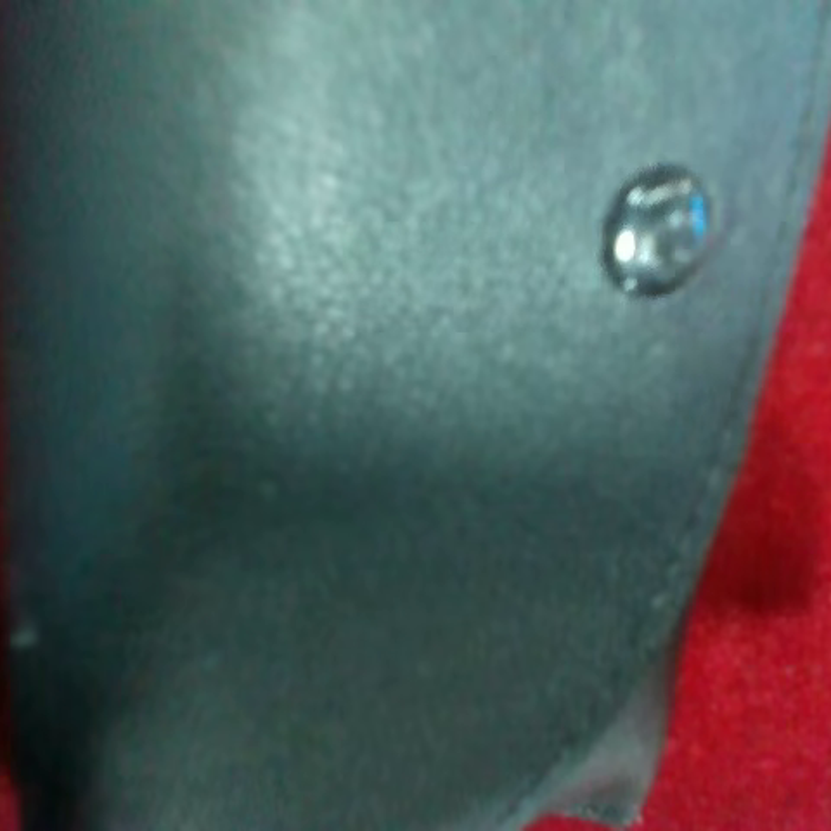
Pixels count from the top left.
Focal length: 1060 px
How wide is the snap stud, so I know how far to open the claw?
=> 0.010 m
How far does the snap stud lie from the point of view of this shot?
=> 0.081 m
